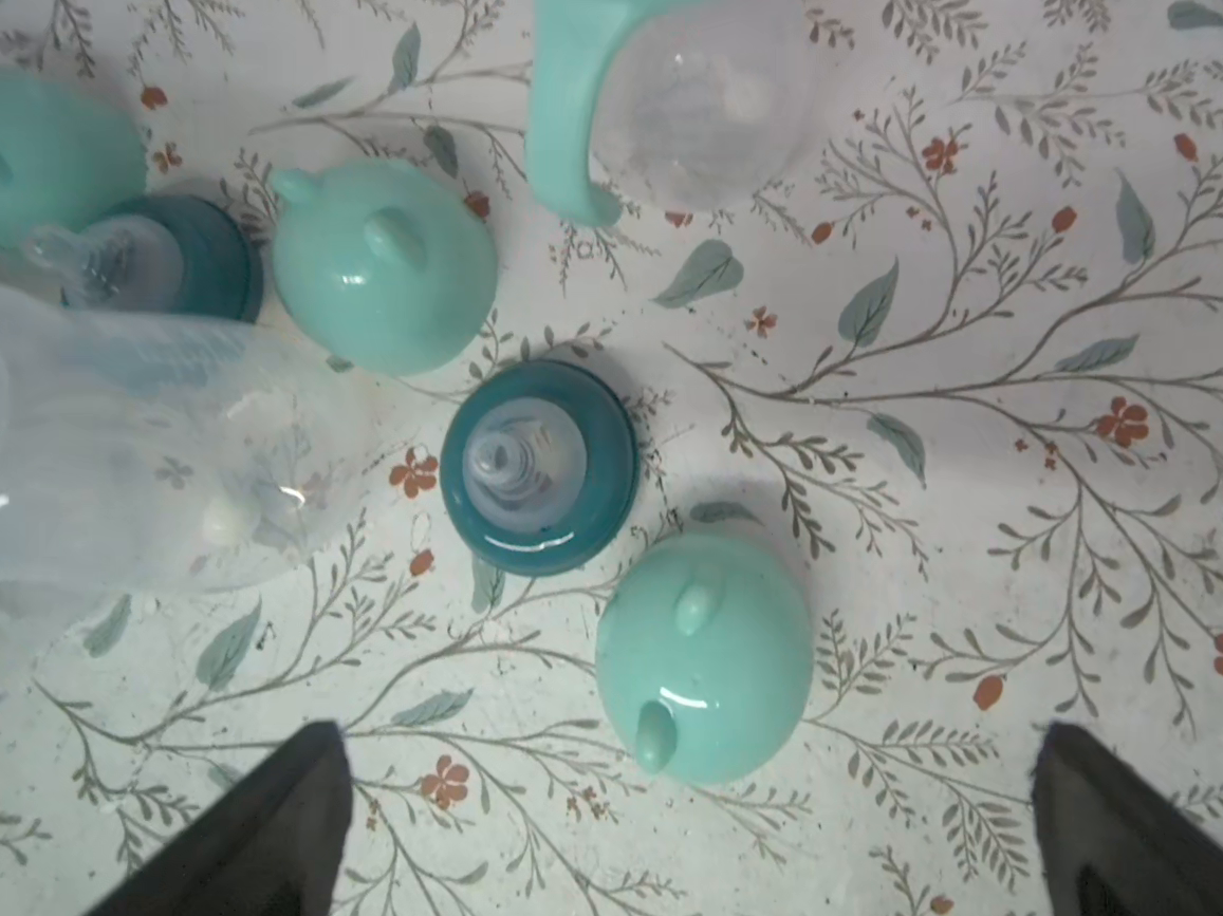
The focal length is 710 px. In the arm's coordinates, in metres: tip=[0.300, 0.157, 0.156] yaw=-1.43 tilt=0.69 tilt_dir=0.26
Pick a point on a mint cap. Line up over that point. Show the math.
Mint cap: pixel (704, 654)
Spot straight below the gripper: (730, 657)
Offset right in the picture ≈ -0.007 m
Offset up in the picture ≈ 0.001 m
Picture right, in the arm's axes = (cos(yaw), sin(yaw)) = (cos(-1.43), sin(-1.43)) = (0.140, -0.990)
Picture up, in the arm's axes = (-sin(yaw), cos(yaw)) = (0.990, 0.140)
Move = offset right · picture right + offset up · picture up = -0.007 · (0.140, -0.990) + 0.001 · (0.990, 0.140) = (0.000, 0.007) m
Target = tip + move = (0.300, 0.157) + (0.000, 0.007) = (0.300, 0.164) m
Length of the move = √(0.000² + 0.007²) = 0.007 m
Already lined up (within 0.02 m)? 0.007 < 0.02, so yes
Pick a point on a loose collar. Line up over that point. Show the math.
Loose collar: pixel (539, 463)
Spot straight below the gripper: (730, 657)
Offset right in the picture ≈ -0.062 m
Offset up in the picture ≈ 0.049 m
Picture right, in the arm's axes = (cos(yaw), sin(yaw)) = (cos(-1.43), sin(-1.43)) = (0.140, -0.990)
Picture up, in the arm's axes = (-sin(yaw), cos(yaw)) = (0.990, 0.140)
Move = offset right · picture right + offset up · picture up = -0.062 · (0.140, -0.990) + 0.049 · (0.990, 0.140) = (0.040, 0.068) m
Target = tip + move = (0.300, 0.157) + (0.040, 0.068) = (0.340, 0.225) m
Length of the move = √(0.040² + 0.068²) = 0.079 m
Already lined up (within 0.02 m)? 0.079 ≥ 0.02, so no
